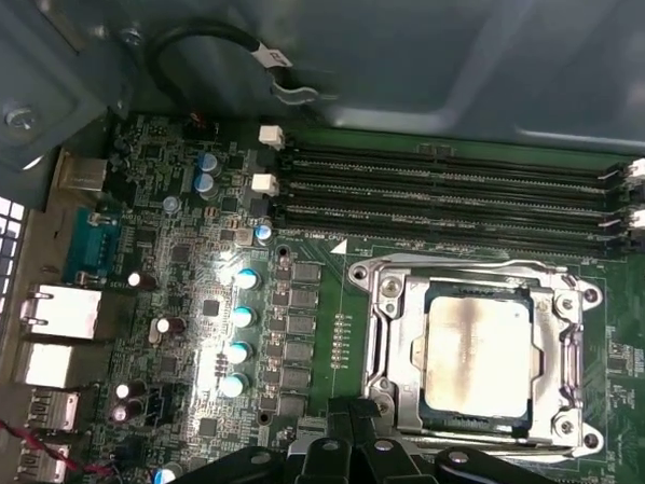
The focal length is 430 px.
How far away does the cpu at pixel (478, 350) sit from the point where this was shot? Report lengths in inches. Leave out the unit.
6.5
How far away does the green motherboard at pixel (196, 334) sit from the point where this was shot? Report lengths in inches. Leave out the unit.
6.9
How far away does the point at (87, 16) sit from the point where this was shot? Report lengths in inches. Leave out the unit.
4.9
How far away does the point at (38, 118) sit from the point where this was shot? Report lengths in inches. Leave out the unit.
4.8
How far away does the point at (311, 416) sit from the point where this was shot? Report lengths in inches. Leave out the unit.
6.6
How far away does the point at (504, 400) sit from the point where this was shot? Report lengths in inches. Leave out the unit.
6.3
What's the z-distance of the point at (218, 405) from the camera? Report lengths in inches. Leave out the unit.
6.7
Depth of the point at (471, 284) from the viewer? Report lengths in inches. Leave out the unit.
6.8
